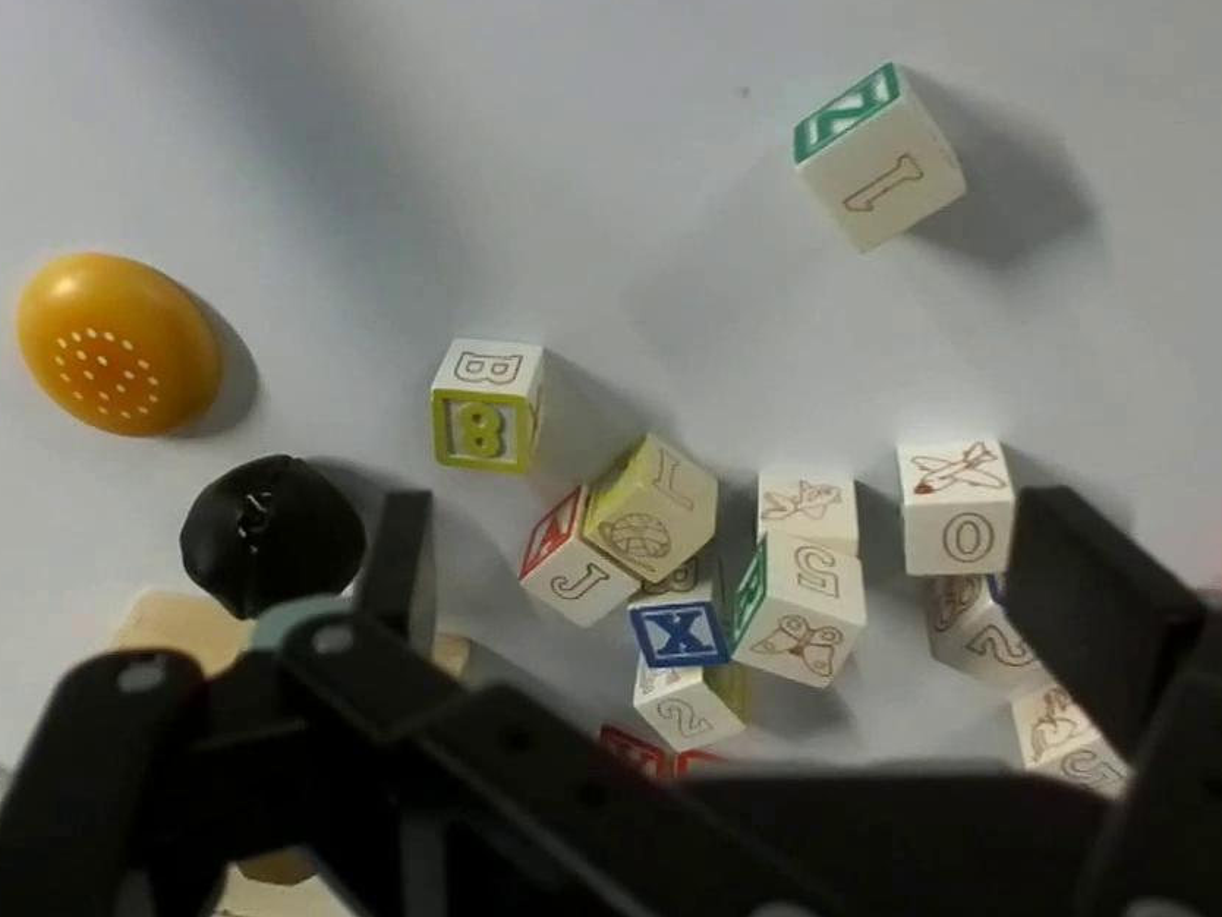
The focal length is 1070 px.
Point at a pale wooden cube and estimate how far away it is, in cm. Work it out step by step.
Pixel: (878, 166)
Edge pixels: (835, 98), (913, 223)
Span in the image = sqrt((913 - 835)^2 + (223 - 98)^2) = 147 px
Physical span ≈ 3.8 cm
Distance = focal length * physical span / span in the image = 1070 * 3.8 / 147 = 27.7 cm
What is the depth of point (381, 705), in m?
0.10
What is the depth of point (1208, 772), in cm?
8.7
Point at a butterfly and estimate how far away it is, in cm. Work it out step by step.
Pixel: (819, 495)
Edge pixels: (765, 500), (840, 500)
Span in the image = 840 - 765 = 75 px
Physical span ≈ 2.3 cm
Distance = focal length * physical span / span in the image = 1070 * 2.3 / 75 = 32.8 cm
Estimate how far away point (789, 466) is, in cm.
35.4
